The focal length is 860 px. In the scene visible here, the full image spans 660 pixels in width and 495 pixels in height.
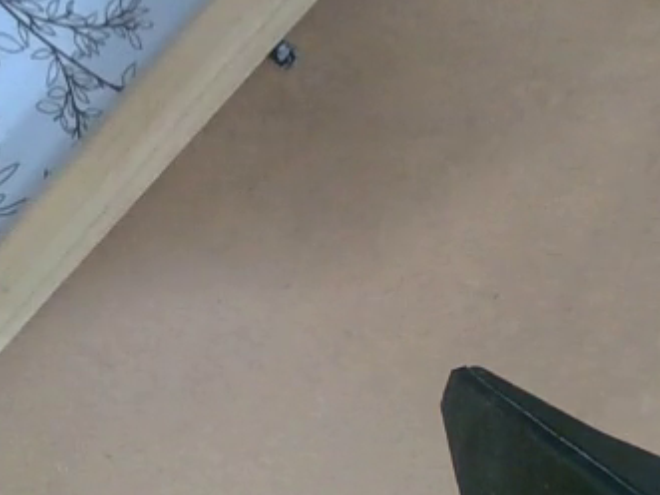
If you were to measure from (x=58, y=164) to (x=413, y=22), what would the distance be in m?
0.08

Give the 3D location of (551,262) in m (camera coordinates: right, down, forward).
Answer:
(0.053, 0.004, 0.219)

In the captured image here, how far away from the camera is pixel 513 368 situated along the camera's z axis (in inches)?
8.93

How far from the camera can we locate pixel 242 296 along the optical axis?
0.20 m

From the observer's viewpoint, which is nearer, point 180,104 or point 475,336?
point 180,104

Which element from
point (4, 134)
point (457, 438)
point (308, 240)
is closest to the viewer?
point (457, 438)

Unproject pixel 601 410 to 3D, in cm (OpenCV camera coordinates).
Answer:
(7.1, 4.4, 23.9)

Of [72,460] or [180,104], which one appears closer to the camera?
[180,104]

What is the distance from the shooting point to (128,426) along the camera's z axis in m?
0.21

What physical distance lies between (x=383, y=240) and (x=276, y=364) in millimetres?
40

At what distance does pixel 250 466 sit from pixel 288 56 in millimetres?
103

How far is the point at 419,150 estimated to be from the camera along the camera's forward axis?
20.1 cm

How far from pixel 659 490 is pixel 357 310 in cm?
12.2

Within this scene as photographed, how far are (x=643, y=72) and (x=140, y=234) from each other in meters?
0.12

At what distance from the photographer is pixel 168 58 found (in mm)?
180

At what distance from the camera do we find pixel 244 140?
0.19 metres

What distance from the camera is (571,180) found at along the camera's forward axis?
213 millimetres

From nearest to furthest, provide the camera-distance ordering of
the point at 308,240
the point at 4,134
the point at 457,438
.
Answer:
the point at 457,438, the point at 4,134, the point at 308,240

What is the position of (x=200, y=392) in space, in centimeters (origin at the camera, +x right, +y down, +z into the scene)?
(-3.2, 3.6, 20.8)

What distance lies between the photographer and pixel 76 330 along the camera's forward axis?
195 mm

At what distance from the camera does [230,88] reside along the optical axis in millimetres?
185

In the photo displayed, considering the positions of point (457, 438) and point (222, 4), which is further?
point (222, 4)

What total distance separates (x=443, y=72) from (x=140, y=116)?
6.8 centimetres
